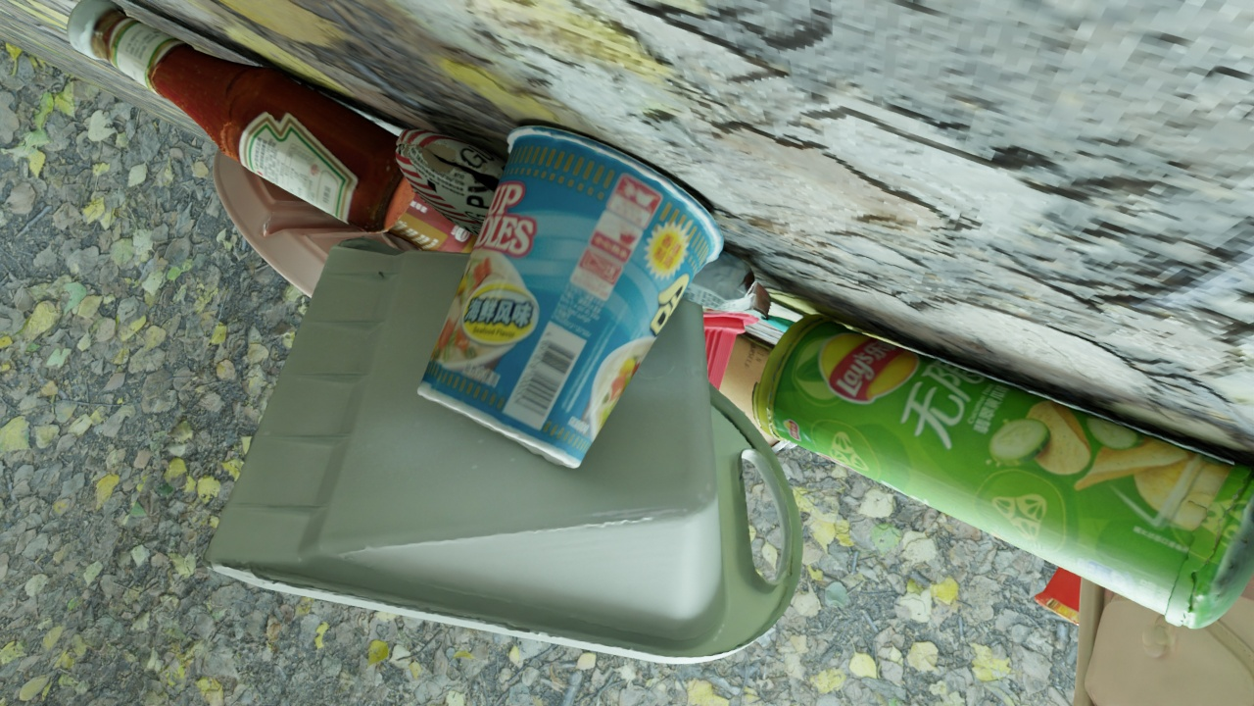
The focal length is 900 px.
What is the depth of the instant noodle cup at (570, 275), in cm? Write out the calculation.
Edge pixels: (632, 158), (496, 432)
True size ≈ 12.2 cm
Apparent size = √((632 - 496)² + (432 - 158)²) = 306 px
Depth = focal length × true size / apparent size = 900 × 12.2 / 306 = 35.9 cm
